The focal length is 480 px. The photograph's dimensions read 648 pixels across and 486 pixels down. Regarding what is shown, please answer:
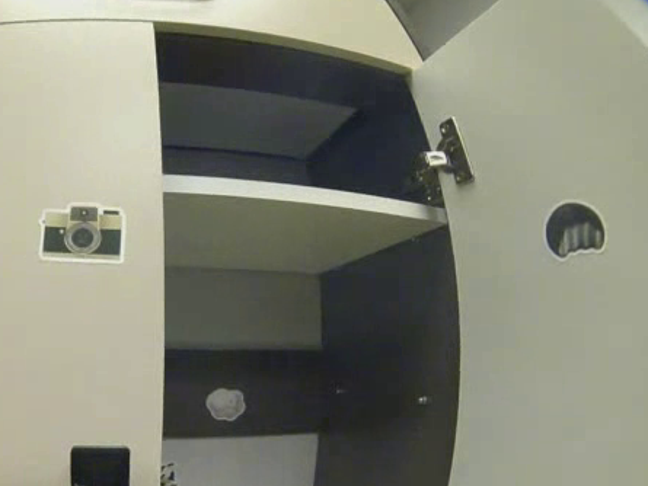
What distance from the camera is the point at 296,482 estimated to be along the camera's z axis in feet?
1.800

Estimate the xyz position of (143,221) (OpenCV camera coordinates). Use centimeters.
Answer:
(-10.6, -1.6, 26.4)

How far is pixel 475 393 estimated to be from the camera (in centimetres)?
35.0

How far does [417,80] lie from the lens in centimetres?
44.4

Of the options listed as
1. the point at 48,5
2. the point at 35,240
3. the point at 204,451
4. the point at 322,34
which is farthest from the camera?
the point at 204,451

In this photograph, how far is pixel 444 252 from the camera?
1.365 feet

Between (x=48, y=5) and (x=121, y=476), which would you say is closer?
(x=121, y=476)

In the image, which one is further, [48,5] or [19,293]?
[48,5]

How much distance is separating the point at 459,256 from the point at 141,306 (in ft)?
0.887

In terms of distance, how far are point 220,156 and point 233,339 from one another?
274 millimetres

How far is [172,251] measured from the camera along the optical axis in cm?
47.5

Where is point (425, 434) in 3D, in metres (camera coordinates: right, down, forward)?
(0.108, 0.181, 0.393)

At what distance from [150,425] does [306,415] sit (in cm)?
38.3

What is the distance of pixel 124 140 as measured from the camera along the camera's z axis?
27.9 cm

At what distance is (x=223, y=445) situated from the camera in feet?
1.749

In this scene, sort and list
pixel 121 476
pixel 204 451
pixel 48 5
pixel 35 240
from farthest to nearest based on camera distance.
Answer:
1. pixel 204 451
2. pixel 48 5
3. pixel 35 240
4. pixel 121 476

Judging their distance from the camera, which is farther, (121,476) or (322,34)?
(322,34)

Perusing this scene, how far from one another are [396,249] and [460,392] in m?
0.177

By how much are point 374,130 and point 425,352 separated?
262 millimetres

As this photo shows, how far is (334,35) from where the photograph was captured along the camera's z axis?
0.418 meters

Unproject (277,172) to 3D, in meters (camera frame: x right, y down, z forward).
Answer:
(-0.058, -0.108, 0.640)

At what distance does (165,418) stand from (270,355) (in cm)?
16.3

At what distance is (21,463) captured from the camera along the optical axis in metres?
0.185
